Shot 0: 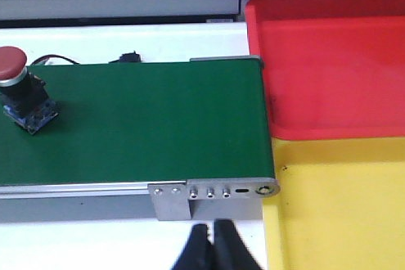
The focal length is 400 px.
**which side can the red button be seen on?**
left

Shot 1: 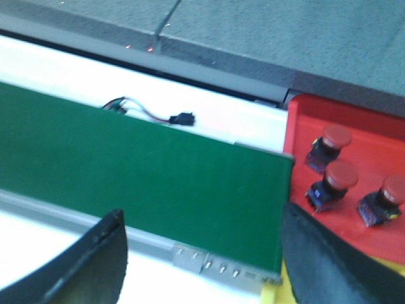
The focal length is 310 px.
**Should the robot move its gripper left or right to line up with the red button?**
right

